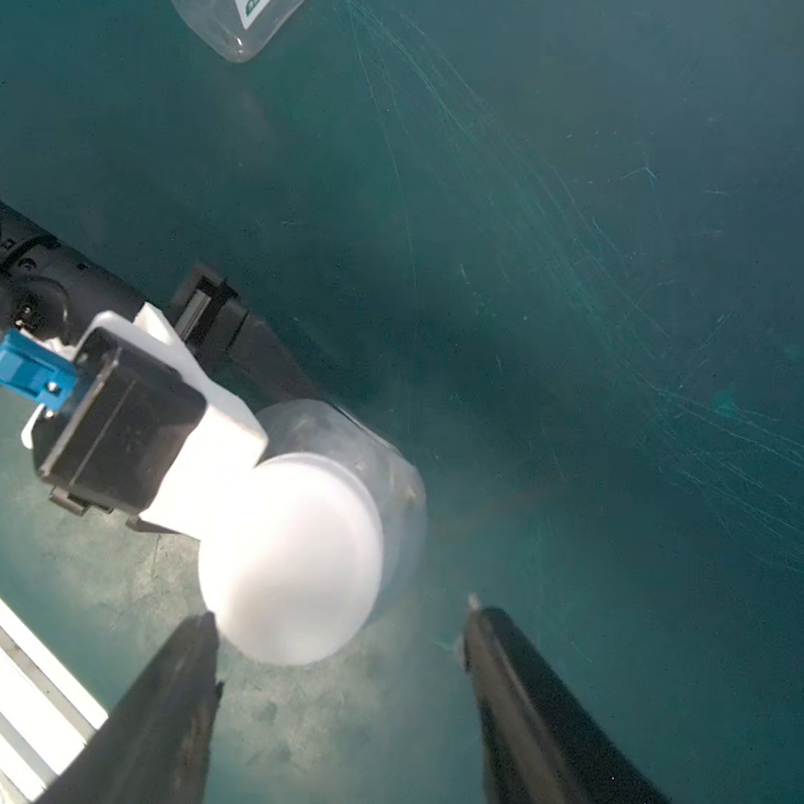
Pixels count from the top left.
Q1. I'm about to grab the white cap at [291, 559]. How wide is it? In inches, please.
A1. 1.5 inches or so.

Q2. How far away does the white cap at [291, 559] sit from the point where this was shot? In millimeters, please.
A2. It's 107 millimeters away.

